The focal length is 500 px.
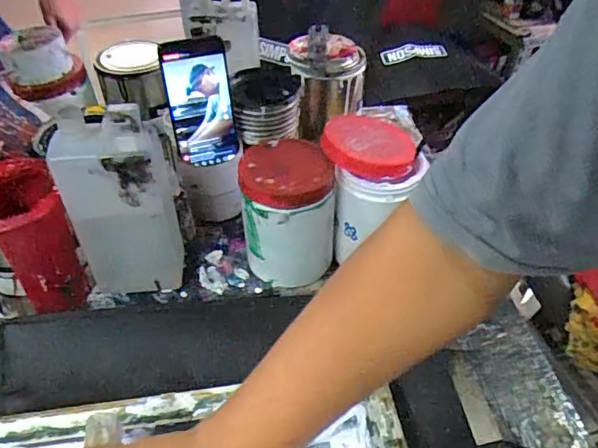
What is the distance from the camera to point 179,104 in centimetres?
58.8

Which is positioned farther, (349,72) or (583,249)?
(349,72)

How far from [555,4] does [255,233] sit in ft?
6.54

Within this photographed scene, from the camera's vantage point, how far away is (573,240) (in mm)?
285

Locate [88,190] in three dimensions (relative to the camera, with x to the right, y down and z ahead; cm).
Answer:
(-20.2, -3.2, 47.2)

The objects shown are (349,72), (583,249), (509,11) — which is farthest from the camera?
(509,11)

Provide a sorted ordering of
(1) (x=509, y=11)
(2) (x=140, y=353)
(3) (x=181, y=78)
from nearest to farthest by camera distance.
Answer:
(2) (x=140, y=353) < (3) (x=181, y=78) < (1) (x=509, y=11)

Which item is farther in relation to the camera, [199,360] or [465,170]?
[199,360]

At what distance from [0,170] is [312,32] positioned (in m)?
0.48

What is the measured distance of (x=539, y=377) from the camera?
52.0 cm

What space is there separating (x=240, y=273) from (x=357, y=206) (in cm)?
16.2

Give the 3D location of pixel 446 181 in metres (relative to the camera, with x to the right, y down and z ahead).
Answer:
(0.094, -0.028, 0.322)

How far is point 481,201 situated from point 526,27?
2.01 m

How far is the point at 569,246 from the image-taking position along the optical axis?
0.29 m

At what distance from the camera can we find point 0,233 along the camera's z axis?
461mm

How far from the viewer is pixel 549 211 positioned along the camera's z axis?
0.901 ft

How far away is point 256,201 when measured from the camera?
496 mm

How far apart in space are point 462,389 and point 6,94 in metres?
0.61

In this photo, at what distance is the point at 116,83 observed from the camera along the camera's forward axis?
2.247ft

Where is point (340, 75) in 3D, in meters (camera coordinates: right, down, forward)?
(0.059, -0.211, 0.707)

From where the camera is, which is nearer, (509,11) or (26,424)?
(26,424)

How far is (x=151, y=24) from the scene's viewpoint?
226.7 cm

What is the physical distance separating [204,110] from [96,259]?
216 millimetres
